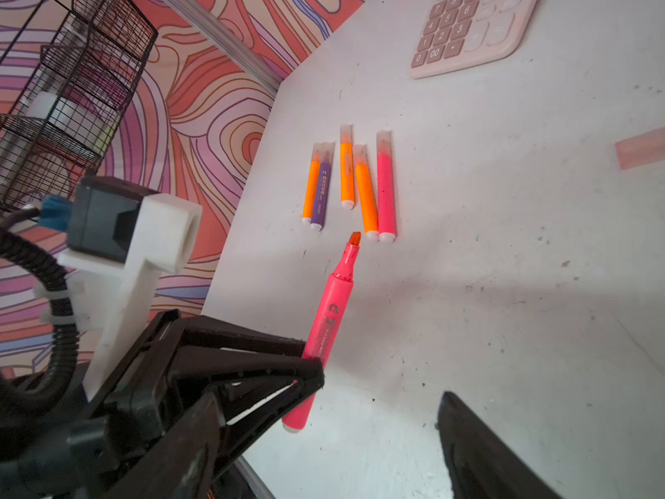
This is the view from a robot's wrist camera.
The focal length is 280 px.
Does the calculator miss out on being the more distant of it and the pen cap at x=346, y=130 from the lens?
yes
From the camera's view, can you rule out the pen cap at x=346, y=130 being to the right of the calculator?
yes
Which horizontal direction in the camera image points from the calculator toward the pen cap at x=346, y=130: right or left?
left
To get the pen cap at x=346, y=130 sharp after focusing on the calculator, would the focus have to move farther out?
yes
